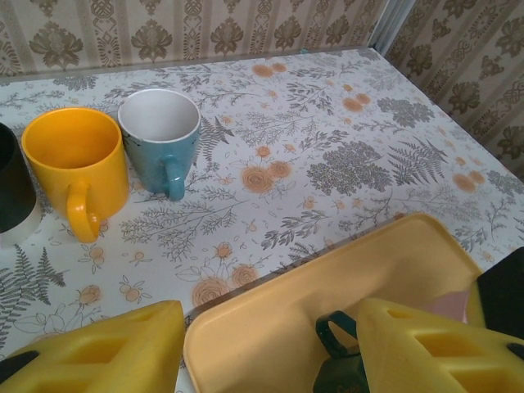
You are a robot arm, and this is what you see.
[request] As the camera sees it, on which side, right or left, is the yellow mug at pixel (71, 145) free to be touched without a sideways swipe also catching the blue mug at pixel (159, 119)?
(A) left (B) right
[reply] (A)
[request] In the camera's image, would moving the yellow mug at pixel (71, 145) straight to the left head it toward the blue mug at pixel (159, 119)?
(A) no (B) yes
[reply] (A)
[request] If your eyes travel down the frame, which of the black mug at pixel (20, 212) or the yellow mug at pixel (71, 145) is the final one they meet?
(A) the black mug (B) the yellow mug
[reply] (A)
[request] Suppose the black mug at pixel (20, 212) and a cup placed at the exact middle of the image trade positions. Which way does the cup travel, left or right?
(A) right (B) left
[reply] (B)
